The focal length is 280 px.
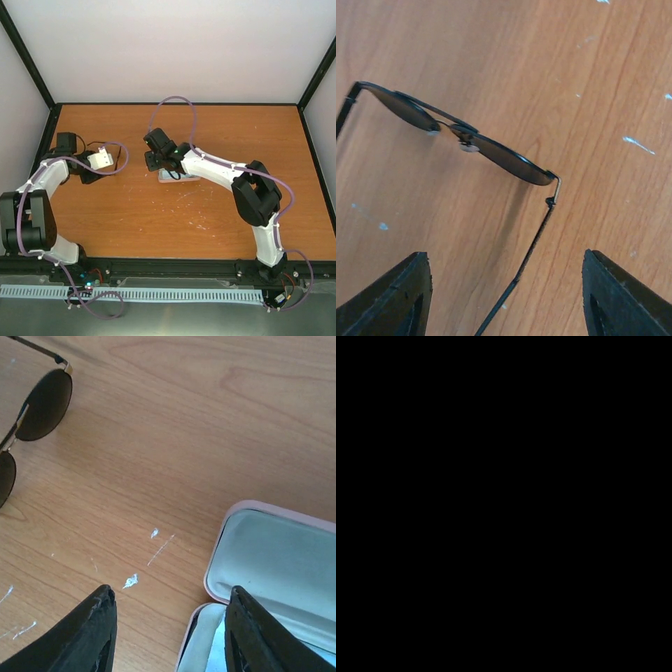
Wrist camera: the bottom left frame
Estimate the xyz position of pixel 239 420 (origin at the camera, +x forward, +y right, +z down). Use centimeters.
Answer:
(21.6, 5.7, -6.6)

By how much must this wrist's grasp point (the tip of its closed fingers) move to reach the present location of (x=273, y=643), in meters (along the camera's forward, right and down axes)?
(-0.037, 0.021, -0.002)

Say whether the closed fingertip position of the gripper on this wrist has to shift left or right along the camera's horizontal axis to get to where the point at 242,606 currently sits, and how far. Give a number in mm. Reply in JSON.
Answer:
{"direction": "right", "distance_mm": 20}

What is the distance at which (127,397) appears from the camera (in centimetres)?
23.2

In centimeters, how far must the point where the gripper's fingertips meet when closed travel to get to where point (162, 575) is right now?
10.2

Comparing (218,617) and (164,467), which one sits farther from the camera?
(164,467)

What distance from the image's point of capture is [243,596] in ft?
0.270

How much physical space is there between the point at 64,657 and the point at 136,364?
0.240 metres

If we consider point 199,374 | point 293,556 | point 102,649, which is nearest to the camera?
point 102,649

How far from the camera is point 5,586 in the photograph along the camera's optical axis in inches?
8.15

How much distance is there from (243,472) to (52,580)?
16.4cm

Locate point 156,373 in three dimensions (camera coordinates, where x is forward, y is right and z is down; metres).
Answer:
(0.235, -0.010, -0.113)

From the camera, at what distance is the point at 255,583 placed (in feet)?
0.574

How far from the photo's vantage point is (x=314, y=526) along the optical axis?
14.9cm

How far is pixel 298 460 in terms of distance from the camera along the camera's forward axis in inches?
7.99

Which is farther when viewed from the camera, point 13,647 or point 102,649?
point 13,647

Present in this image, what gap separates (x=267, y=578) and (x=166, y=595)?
69mm

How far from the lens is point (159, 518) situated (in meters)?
0.205

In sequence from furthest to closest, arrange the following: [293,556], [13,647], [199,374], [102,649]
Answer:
[199,374] > [13,647] > [293,556] > [102,649]

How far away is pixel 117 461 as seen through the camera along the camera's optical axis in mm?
220

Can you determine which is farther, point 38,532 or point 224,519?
point 38,532

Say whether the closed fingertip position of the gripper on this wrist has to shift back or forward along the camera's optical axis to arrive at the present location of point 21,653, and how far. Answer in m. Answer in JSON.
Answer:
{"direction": "back", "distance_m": 0.041}

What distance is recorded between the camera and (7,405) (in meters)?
0.246

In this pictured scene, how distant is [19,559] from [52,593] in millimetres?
39

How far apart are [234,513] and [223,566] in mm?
38

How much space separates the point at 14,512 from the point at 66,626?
0.615 feet

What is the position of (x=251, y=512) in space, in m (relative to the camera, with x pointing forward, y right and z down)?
(0.156, 0.048, 0.005)
